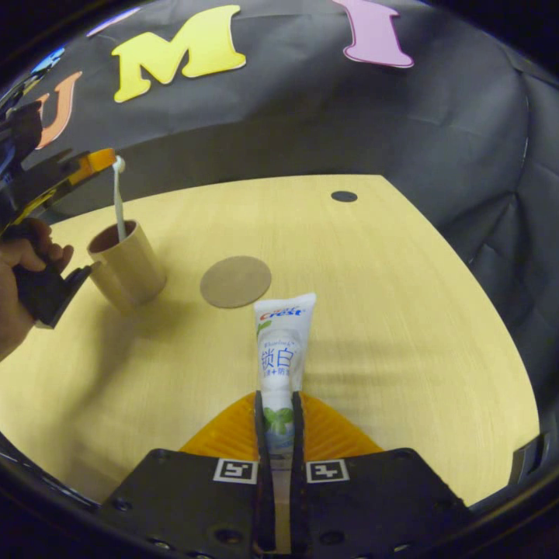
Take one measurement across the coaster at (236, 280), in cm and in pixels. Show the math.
Actual size ~ 9.4 cm
Opposite edges: (201, 293), (269, 270)
Size in the image = sqrt((269 - 201)**2 + (293 - 270)**2) = 72 px
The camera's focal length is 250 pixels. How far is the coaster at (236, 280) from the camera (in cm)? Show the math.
Depth = focal length * actual size / size in the image = 250 * 9.4 / 72 = 32.6 cm
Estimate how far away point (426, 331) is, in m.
0.24
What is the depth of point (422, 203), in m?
0.57
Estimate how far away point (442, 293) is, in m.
0.28
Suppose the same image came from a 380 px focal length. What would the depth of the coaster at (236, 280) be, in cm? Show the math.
Depth = focal length * actual size / size in the image = 380 * 9.4 / 72 = 49.6 cm
